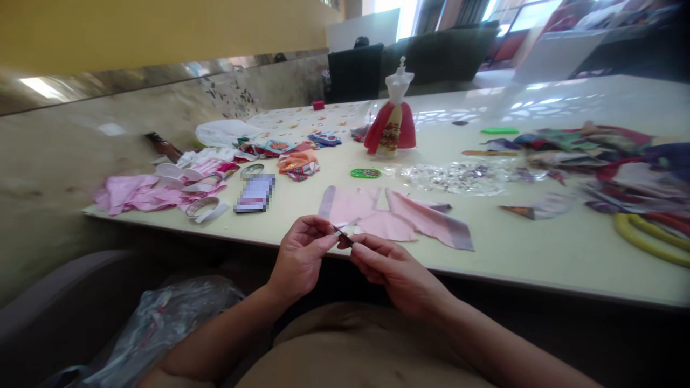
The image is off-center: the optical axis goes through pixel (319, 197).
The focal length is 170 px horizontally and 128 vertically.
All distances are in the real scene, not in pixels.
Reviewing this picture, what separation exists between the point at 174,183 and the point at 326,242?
0.578 metres

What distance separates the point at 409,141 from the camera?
471mm

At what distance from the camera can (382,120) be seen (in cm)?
42.8

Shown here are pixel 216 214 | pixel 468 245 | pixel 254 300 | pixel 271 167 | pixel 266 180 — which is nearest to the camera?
pixel 254 300

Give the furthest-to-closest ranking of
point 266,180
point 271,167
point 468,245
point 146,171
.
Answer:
point 146,171 → point 271,167 → point 266,180 → point 468,245

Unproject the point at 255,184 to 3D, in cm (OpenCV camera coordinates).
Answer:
(-17.7, -4.8, 46.7)

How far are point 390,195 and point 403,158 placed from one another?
206 millimetres

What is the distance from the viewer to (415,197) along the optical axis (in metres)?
0.360

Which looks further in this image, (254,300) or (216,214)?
(216,214)

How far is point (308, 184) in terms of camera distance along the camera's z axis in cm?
46.0

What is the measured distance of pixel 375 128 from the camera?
0.447m

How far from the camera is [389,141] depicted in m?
0.464

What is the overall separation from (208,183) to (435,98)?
1614mm

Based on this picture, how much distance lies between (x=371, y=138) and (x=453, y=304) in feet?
1.531

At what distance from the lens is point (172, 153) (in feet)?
2.218

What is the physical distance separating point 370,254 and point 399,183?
277mm

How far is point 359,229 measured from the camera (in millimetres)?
320

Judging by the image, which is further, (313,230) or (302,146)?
(302,146)

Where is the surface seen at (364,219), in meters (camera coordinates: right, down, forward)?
(0.091, 0.058, 0.333)

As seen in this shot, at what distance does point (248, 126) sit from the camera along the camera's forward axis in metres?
0.888

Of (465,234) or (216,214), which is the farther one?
(216,214)

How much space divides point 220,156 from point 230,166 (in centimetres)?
12.6

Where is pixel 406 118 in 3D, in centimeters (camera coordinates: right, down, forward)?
(21.9, -26.1, 41.7)
